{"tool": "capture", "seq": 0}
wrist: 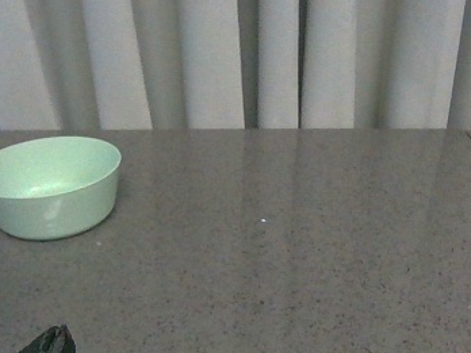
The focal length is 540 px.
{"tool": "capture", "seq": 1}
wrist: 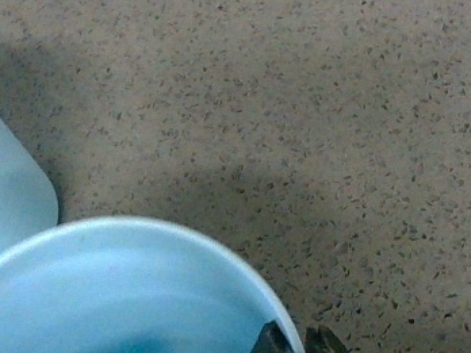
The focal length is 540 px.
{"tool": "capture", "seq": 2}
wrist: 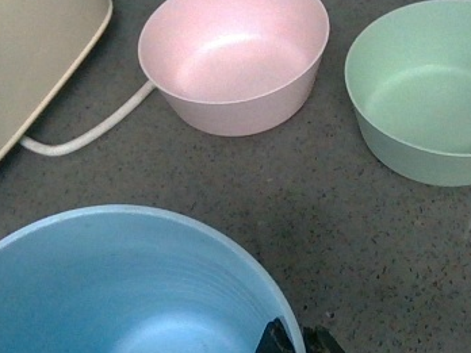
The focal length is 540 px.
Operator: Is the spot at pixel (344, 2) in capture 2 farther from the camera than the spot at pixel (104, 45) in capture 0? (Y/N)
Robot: N
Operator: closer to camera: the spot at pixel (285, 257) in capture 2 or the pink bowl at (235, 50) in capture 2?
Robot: The spot at pixel (285, 257) in capture 2
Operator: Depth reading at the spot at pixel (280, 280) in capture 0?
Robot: Approximately 36.6 cm
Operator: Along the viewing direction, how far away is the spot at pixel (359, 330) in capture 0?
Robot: Approximately 32.0 cm
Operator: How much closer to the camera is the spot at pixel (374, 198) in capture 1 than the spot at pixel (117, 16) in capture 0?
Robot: 39.0 cm
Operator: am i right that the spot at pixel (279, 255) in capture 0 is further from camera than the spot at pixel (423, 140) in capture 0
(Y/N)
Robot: N
